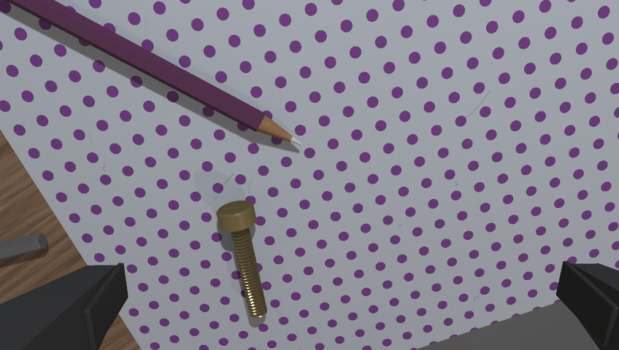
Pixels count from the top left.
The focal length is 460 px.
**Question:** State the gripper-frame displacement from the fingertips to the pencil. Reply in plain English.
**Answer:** To get to the pencil: 0.061 m to the left, 0.034 m up and 0.089 m forward.

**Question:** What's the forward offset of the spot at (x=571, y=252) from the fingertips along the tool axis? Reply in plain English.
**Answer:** 0.098 m ahead.

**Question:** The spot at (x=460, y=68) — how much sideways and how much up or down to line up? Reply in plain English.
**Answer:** You'd go 0.054 m to the right and 0.032 m up.

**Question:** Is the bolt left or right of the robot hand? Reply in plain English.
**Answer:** Hmm, left.

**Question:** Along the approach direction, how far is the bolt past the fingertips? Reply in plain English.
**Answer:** About 0.082 m, forward only.

